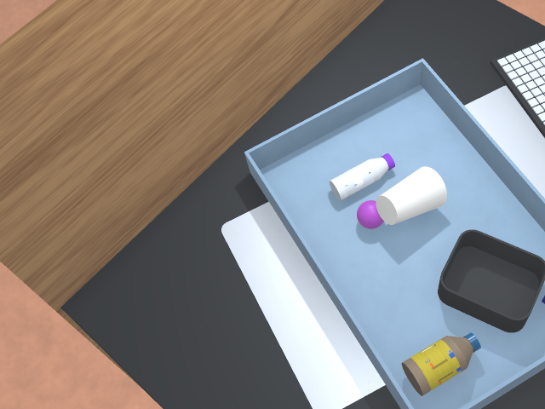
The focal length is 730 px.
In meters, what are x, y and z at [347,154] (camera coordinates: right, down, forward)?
(0.148, -0.098, 1.431)

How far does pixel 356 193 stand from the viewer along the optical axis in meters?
1.39

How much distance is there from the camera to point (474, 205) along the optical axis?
1343 mm

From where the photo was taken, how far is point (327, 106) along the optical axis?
1495 millimetres

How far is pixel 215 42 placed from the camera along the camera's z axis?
124.5cm

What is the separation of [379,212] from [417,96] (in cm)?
30.6

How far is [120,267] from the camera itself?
1381 millimetres

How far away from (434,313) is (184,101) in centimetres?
56.7

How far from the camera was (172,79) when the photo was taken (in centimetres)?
121.6

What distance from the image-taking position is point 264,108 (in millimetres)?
1493

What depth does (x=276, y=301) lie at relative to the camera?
4.288 feet

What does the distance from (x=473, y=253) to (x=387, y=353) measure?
0.788 ft

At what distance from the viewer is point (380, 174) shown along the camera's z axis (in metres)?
1.37

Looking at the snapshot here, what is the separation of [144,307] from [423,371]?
0.51m

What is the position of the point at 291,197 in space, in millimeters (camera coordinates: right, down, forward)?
(37, -14, 1401)

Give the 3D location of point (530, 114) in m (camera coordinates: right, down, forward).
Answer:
(0.503, -0.175, 1.411)
